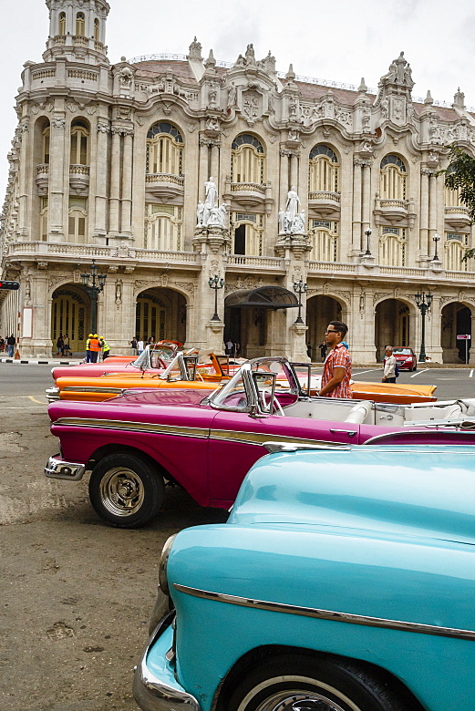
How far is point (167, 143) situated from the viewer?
4021 centimetres

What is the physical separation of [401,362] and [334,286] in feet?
36.1

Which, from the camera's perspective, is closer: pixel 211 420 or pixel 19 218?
pixel 211 420

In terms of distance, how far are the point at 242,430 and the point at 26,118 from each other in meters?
38.8

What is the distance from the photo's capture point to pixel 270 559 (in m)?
2.22

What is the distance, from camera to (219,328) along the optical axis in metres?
37.9

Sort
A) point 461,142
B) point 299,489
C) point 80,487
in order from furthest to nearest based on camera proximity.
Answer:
point 461,142, point 80,487, point 299,489

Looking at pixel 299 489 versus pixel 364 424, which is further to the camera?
pixel 364 424

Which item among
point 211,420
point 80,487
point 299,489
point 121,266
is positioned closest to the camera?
point 299,489

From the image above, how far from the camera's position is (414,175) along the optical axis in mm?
45431

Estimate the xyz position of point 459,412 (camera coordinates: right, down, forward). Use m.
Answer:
(1.90, 0.48, 5.25)

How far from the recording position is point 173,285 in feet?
126

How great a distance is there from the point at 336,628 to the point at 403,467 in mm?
998

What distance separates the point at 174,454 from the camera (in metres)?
5.26

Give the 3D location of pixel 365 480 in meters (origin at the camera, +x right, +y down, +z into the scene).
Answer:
(0.57, 0.56, 2.74)

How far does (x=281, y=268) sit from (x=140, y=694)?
127 ft

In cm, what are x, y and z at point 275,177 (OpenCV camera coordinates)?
(269, -1254, 4221)

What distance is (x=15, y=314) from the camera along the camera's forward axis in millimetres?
42514

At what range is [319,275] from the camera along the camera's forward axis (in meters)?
40.8

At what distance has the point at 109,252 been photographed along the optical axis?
121ft

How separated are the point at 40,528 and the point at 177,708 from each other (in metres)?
3.55

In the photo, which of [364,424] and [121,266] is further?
[121,266]

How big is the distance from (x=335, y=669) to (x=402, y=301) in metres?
44.7
